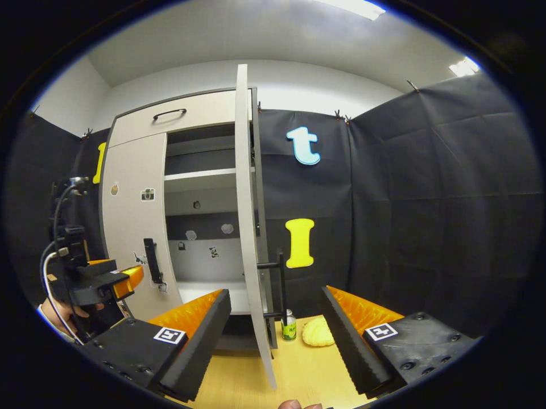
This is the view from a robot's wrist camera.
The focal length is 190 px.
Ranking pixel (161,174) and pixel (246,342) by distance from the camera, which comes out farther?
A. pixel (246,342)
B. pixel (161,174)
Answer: A. pixel (246,342)
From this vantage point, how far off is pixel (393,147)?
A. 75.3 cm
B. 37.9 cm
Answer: A. 75.3 cm
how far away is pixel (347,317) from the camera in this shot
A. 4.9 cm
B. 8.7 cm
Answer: B. 8.7 cm
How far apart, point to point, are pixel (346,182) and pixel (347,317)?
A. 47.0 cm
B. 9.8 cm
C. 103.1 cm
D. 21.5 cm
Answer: C. 103.1 cm
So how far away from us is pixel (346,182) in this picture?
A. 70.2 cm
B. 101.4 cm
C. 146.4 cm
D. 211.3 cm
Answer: B. 101.4 cm
